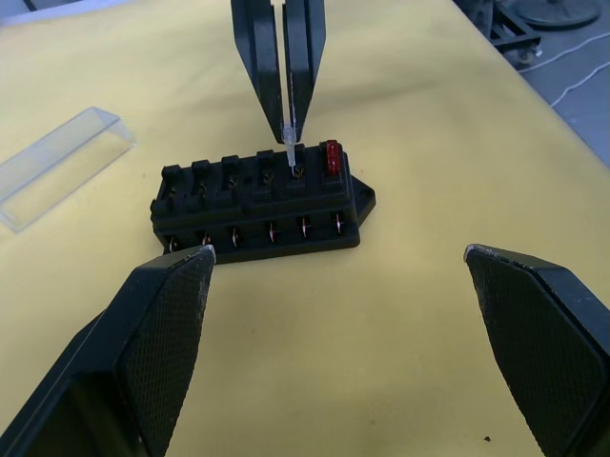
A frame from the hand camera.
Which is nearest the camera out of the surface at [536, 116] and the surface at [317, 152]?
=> The surface at [317, 152]
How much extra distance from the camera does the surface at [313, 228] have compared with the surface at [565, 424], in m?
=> Around 0.099 m
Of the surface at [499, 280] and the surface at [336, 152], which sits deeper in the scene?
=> The surface at [336, 152]
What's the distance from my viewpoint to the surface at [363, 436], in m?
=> Around 0.112 m
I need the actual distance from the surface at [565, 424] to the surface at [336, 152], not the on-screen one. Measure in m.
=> Around 0.118 m
